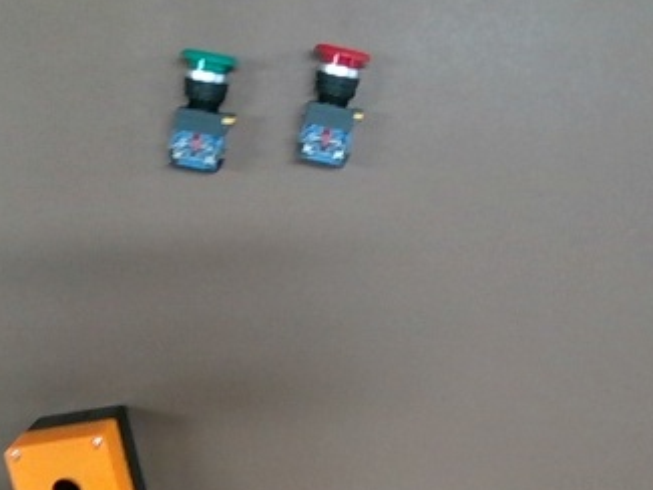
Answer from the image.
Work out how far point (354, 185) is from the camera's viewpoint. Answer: Depth: 57.2 cm.
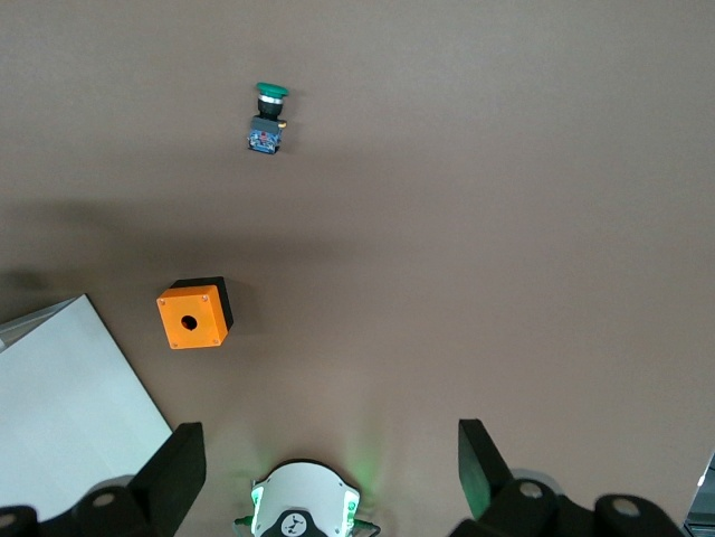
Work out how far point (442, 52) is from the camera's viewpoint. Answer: Depth: 50.6 cm.
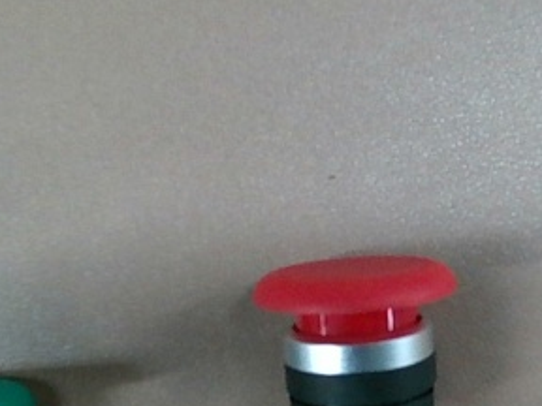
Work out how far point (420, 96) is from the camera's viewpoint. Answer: Depth: 15.6 cm.
